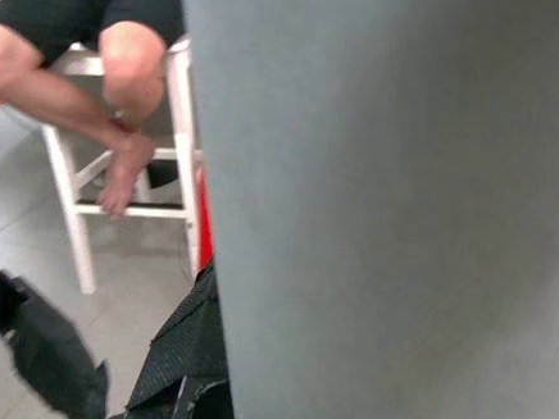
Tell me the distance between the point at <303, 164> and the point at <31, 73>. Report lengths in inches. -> 42.9 in
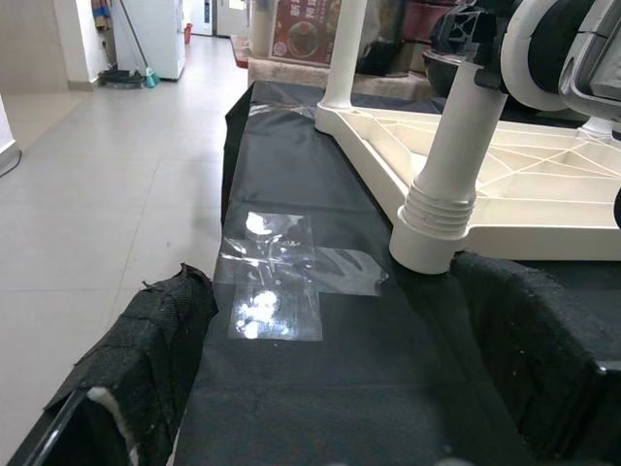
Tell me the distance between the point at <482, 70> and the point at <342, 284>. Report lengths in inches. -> 6.3 in
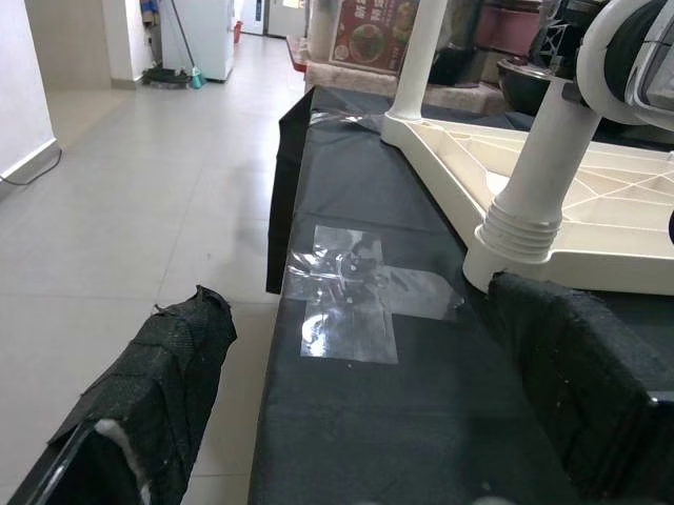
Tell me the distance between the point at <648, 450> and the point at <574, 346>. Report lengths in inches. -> 0.7 in
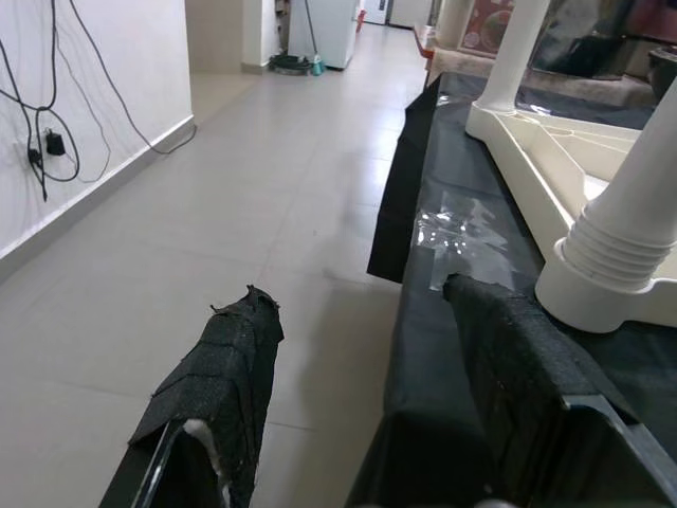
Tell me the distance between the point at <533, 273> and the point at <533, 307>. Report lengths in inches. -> 8.9 in
